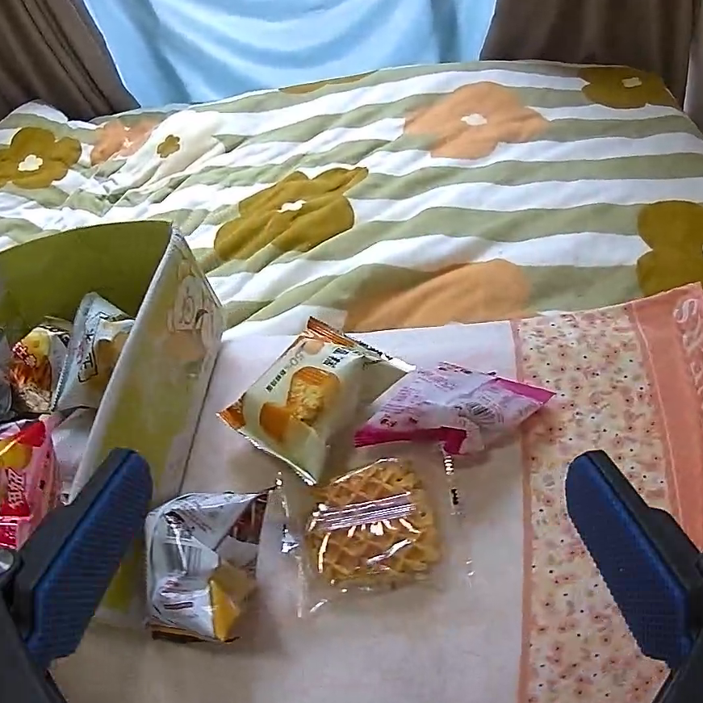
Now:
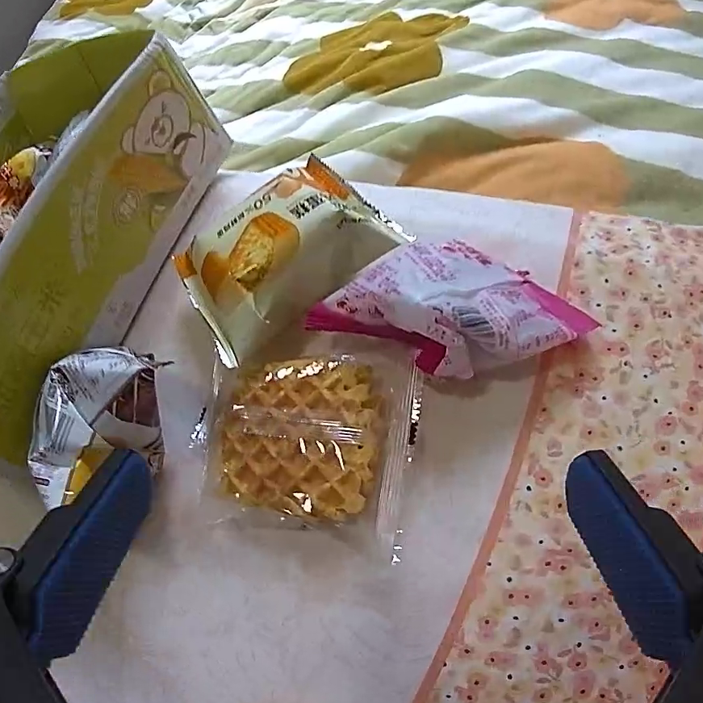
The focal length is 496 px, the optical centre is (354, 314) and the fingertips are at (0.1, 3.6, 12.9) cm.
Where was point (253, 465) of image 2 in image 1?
[348, 551]
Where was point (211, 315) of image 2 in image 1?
[278, 451]
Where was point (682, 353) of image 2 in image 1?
[612, 395]
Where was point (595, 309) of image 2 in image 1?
[546, 384]
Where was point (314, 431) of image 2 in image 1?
[387, 513]
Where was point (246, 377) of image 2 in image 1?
[315, 492]
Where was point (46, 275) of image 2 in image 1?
[131, 440]
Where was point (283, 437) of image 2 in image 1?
[365, 524]
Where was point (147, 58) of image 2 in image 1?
[173, 248]
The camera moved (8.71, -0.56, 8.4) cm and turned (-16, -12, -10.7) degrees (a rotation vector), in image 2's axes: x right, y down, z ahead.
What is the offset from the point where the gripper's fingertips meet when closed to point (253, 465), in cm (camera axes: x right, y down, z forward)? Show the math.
In image 1: (348, 551)
Lens distortion: noticeable, but triangulation still works here
Corrected for the turn = (348, 551) rotated by (16, 12, 10.7) degrees = (421, 404)
Parallax in x = 421 - 253 = 168 px
Pixels from centre = 421 - 354 = 67 px
Depth = (focal length × move right - pixels from centre × move ahead) / parallax = (496 × 8.71 - 67 × 8.4) / 168 = (4320.16 - 562.8) / 168 = 3757.36 / 168 = 22.4 cm
Right of the camera ≈ -4.8 cm
Down from the camera ≈ 7.1 cm
From the fingertips = (right, down, depth) - fingertips = (-4.8, 7.1, 22.4) - (0.1, 3.6, 12.9) = (-4.9, 3.5, 9.5) cm
Between the fingers? no
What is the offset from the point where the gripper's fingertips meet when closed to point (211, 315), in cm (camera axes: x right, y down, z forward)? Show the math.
In image 1: (278, 451)
Lens distortion: small
Corrected for the turn = (278, 451) rotated by (16, 12, 10.7) degrees = (373, 303)
Parallax in x = 373 - 211 = 162 px
Pixels from centre = 373 - 354 = 19 px
Depth = (focal length × move right - pixels from centre × move ahead) / parallax = (496 × 8.71 - 19 × 8.4) / 162 = (4320.16 - 159.6) / 162 = 4160.56 / 162 = 25.7 cm
Right of the camera ≈ -7.7 cm
Down from the camera ≈ 0.0 cm
From the fingertips = (right, down, depth) - fingertips = (-7.7, 0.0, 25.7) - (0.1, 3.6, 12.9) = (-7.8, -3.6, 12.8) cm
Between the fingers? no
